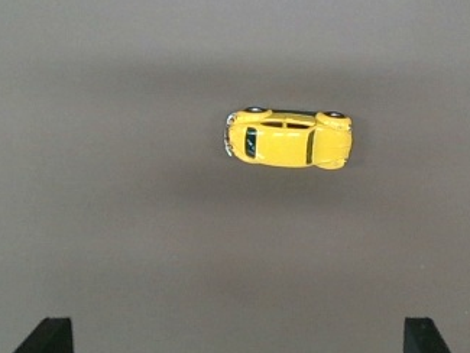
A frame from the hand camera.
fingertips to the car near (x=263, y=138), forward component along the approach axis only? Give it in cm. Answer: 30.4
